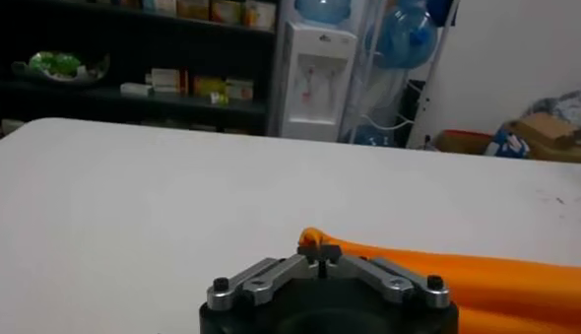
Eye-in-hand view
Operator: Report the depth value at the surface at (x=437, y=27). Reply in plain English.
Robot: 1.50 m from the camera.
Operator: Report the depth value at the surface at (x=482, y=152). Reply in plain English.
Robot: 2.11 m from the camera.
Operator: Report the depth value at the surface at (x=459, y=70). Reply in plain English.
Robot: 1.94 m from the camera.
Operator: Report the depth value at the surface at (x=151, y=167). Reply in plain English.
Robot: 0.45 m from the camera.
